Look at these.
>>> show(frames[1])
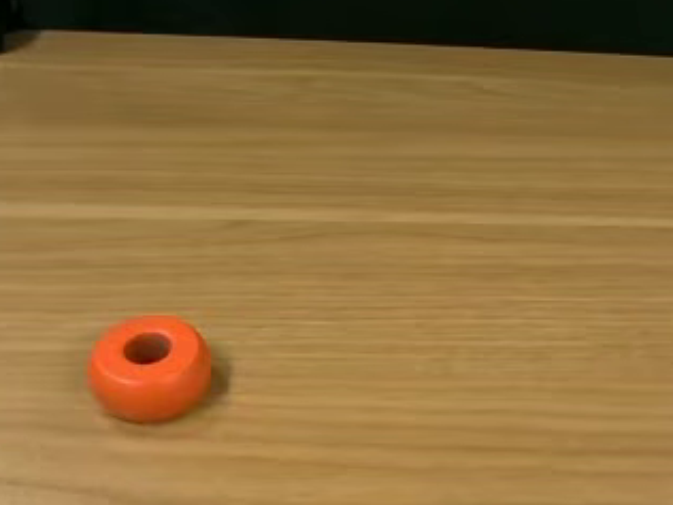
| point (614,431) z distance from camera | 301mm |
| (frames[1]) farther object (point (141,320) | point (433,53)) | Point (433,53) |
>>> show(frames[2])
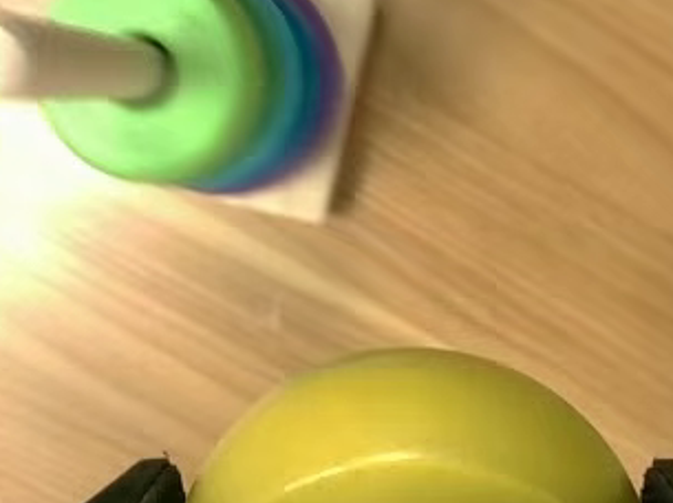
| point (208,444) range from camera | 345mm |
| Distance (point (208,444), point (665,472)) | 276mm |
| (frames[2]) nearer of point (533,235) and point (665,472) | Point (665,472) |
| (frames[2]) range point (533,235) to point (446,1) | 92mm |
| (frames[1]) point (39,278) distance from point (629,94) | 393mm |
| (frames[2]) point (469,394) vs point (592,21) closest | Point (469,394) |
